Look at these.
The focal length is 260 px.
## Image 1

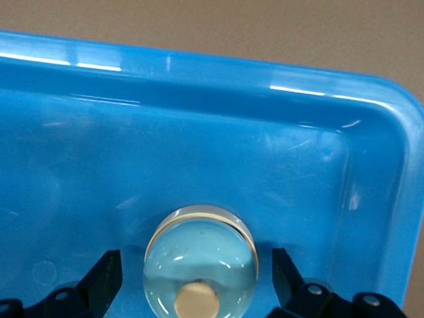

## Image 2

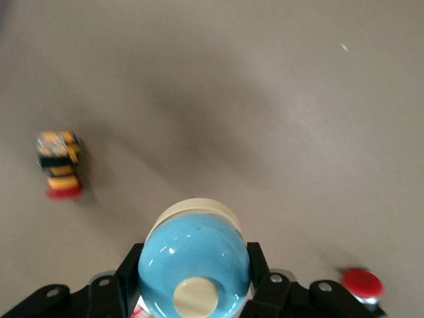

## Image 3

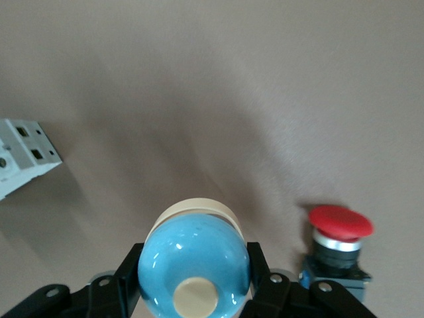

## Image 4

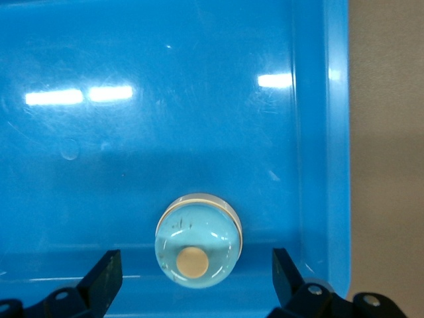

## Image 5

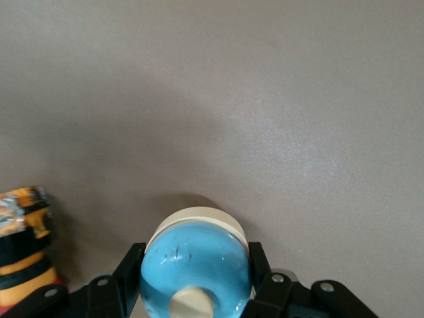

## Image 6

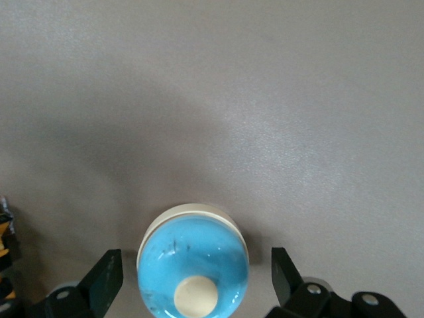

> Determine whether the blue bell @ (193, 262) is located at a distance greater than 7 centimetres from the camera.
Yes
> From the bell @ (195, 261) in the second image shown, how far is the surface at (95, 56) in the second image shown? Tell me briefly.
Just about 26 centimetres.
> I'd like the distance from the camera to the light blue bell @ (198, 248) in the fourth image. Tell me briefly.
16 centimetres or so.
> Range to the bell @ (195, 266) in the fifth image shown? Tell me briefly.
Somewhere near 12 centimetres.
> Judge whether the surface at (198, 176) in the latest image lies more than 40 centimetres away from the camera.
No
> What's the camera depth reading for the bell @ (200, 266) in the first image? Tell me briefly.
12 centimetres.
